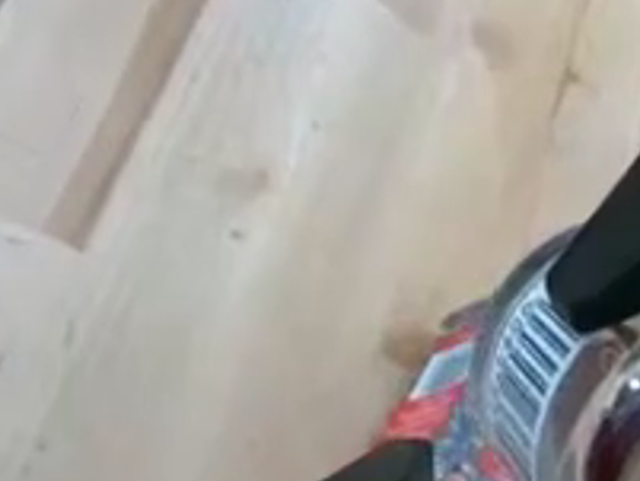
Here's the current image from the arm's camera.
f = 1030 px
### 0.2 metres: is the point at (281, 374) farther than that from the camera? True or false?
true

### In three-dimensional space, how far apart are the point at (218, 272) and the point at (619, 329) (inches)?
It's about 8.1 inches.

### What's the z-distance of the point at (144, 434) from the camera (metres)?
Depth: 0.278 metres.

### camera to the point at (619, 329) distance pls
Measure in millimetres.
Its depth is about 107 millimetres.

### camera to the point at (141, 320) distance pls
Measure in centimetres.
That's 28.9 centimetres.

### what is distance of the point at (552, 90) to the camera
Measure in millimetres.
405 millimetres.

